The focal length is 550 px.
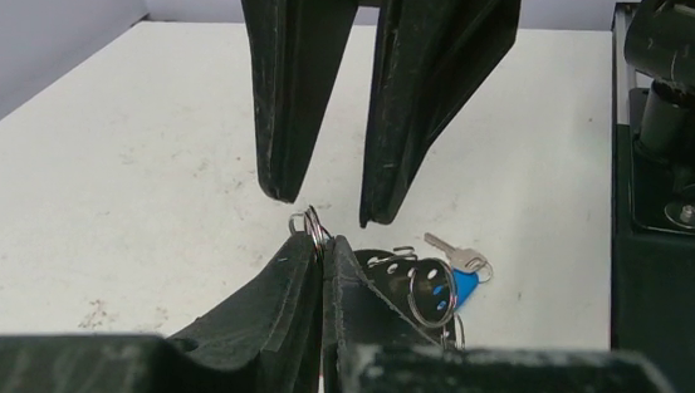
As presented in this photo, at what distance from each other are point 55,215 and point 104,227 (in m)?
0.063

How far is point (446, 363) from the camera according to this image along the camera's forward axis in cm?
3.3

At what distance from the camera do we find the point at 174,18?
94.2cm

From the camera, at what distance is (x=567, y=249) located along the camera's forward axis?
401 mm

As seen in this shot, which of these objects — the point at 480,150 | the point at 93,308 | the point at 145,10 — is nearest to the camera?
the point at 93,308

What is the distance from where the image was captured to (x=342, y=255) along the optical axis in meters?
0.123

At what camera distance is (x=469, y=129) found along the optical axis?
528mm

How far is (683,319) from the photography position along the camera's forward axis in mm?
343

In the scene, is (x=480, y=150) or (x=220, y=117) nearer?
(x=480, y=150)

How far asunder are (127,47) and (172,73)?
143 mm

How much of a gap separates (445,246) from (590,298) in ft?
0.344

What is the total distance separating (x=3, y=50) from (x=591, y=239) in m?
0.750

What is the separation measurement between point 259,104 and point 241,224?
1.104 feet

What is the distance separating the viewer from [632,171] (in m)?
0.441

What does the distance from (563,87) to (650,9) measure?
0.194m

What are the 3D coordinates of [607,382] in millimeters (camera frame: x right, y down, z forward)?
(16, 11, 33)

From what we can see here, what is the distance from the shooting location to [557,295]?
14.57 inches

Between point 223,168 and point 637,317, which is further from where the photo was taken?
point 223,168

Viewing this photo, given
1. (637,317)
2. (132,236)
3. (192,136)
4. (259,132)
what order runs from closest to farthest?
1. (259,132)
2. (637,317)
3. (132,236)
4. (192,136)

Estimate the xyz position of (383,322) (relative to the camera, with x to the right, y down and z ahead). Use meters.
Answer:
(0.006, 0.020, 0.086)

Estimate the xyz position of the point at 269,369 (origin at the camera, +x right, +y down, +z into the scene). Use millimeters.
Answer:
(-10, 21, 67)

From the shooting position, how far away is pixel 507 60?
620 mm

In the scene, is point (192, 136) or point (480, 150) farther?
point (192, 136)
